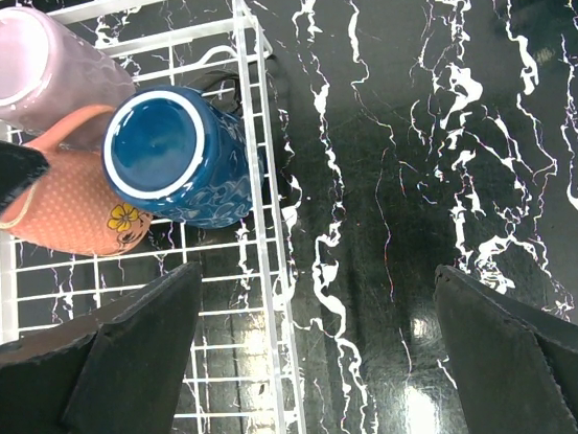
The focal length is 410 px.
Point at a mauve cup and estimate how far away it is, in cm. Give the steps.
Location: (42, 72)
Edge pixels: (11, 126), (73, 34)
Span in the image = sqrt((73 - 11)**2 + (126 - 34)**2) = 111 px
Real span ~ 8.1 cm
Distance from the camera = focal length * real span / span in the image = 410 * 8.1 / 111 = 29.9 cm
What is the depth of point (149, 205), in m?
0.254
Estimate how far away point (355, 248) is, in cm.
35.5
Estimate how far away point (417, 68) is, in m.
0.361
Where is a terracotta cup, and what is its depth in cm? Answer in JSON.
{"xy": [70, 212], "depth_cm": 28.9}
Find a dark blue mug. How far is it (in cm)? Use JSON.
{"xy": [175, 160], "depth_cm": 25.2}
